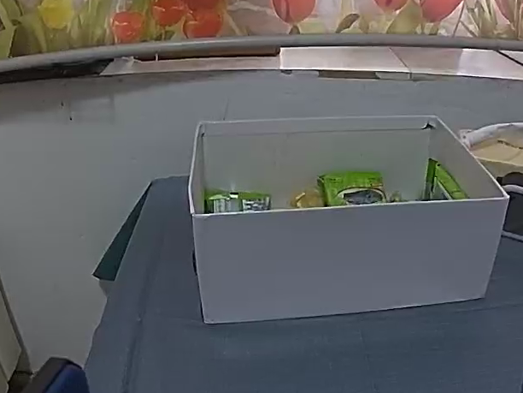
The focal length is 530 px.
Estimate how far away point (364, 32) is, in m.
0.736
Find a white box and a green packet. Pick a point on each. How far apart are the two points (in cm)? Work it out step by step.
White box: pixel (283, 264), depth ~ 45.9 cm
Green packet: pixel (354, 186), depth ~ 62.2 cm
Difference in the image plane ~ 10.6 cm
Depth difference = 62.2 - 45.9 = 16.3 cm
Total distance = sqrt(difference in the image plane**2 + depth difference**2) = sqrt(10.6**2 + 16.3**2) = 19.4 cm
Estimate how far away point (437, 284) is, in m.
0.503
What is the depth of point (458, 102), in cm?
79.9
